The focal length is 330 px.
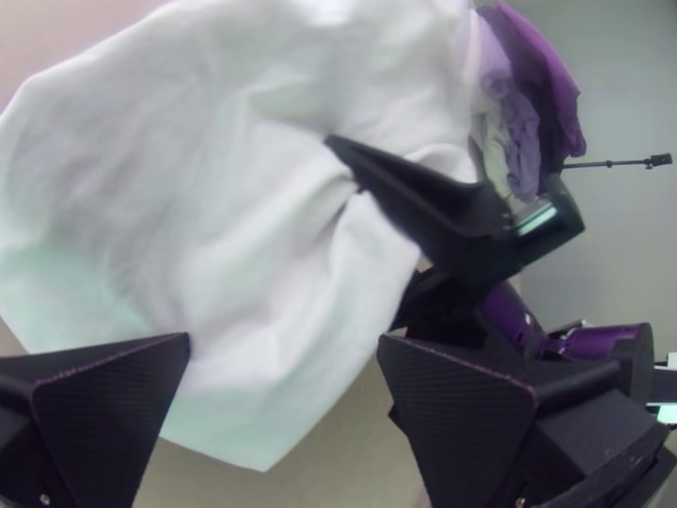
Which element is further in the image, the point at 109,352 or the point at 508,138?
the point at 508,138

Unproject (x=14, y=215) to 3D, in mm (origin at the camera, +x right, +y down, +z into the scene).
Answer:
(-112, -15, 70)

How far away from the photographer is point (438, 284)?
0.554 feet

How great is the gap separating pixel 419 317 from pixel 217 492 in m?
0.165

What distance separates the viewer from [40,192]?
75 mm

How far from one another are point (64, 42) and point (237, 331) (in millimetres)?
170

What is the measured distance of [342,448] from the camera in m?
0.231

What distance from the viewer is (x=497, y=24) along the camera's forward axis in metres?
0.302

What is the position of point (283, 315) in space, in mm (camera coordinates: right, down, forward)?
(-23, 26, 134)

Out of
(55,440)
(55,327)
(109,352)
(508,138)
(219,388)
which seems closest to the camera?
(55,440)

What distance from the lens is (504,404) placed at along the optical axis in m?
0.052

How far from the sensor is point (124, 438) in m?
0.056

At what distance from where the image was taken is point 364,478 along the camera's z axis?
0.258 metres

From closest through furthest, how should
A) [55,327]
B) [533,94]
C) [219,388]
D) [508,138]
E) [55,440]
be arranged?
[55,440] < [55,327] < [219,388] < [533,94] < [508,138]

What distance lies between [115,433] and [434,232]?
14.6 cm

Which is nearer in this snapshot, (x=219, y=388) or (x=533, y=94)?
(x=219, y=388)

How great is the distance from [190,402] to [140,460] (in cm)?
4.8

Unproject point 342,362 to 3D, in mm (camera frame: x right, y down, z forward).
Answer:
(3, 49, 141)

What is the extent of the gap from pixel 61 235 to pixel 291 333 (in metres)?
0.099

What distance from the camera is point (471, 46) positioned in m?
0.315

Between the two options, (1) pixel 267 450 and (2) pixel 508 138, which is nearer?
(1) pixel 267 450

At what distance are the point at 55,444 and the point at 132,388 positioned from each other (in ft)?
0.098

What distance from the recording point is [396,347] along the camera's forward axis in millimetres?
98
